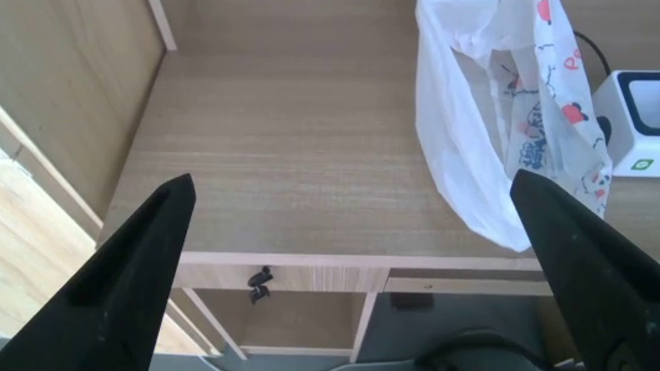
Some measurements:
The estimated depth of the point at (x=308, y=360) from the camera is 1010 millimeters.
The camera is separated from the point at (x=482, y=198) by 364 millimeters.
The point at (x=11, y=41) is at a depth of 319 millimeters.
Of the point at (x=146, y=78) and the point at (x=373, y=188), the one with the larger depth is the point at (x=146, y=78).
By my estimate, the point at (x=48, y=46) is 360 millimeters from the camera.
Looking through the camera, the point at (x=410, y=367) is about 1011 millimeters away.
